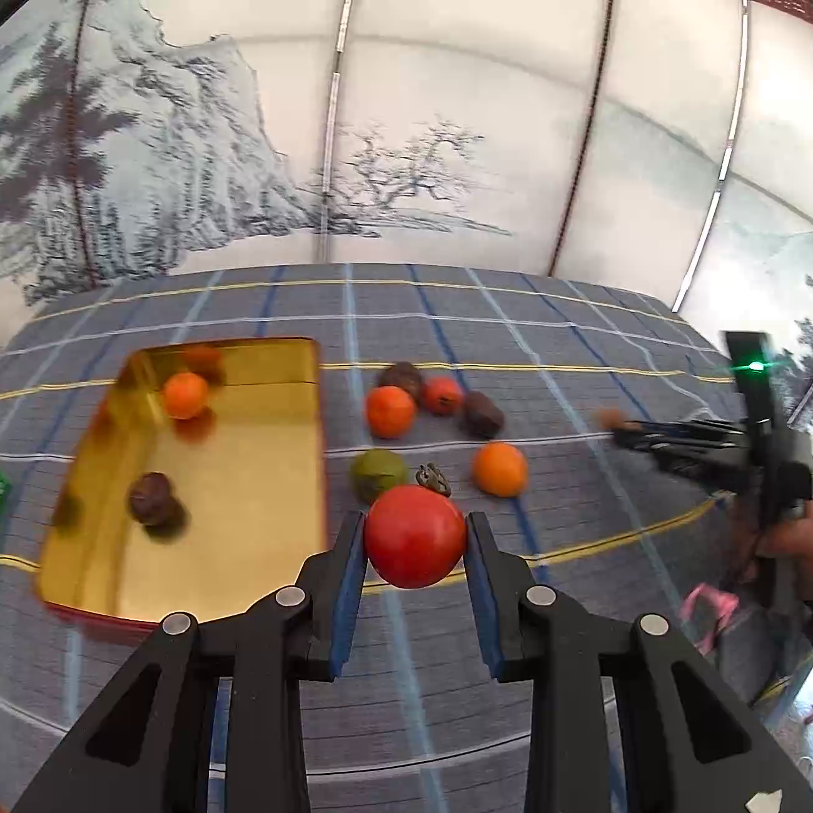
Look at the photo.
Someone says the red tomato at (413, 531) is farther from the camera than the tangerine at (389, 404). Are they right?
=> no
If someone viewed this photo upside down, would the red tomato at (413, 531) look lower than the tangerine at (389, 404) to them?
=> no
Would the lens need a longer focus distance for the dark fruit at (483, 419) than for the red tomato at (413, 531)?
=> yes
